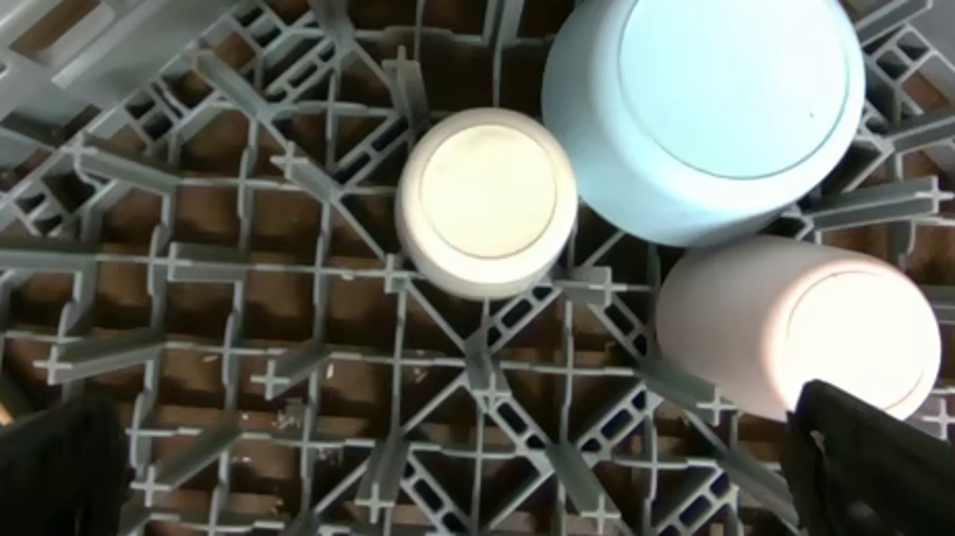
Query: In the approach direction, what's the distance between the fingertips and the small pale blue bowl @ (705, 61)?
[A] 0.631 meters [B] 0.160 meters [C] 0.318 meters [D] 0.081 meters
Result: B
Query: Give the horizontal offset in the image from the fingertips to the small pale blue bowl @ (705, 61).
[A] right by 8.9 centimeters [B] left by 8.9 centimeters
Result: A
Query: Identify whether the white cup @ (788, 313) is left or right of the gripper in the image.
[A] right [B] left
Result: A
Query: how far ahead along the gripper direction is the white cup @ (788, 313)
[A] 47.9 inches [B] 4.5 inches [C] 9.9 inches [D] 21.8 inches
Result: B
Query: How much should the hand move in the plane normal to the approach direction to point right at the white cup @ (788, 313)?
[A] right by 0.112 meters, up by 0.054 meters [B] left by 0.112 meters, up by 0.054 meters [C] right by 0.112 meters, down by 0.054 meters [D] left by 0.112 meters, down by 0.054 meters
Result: C
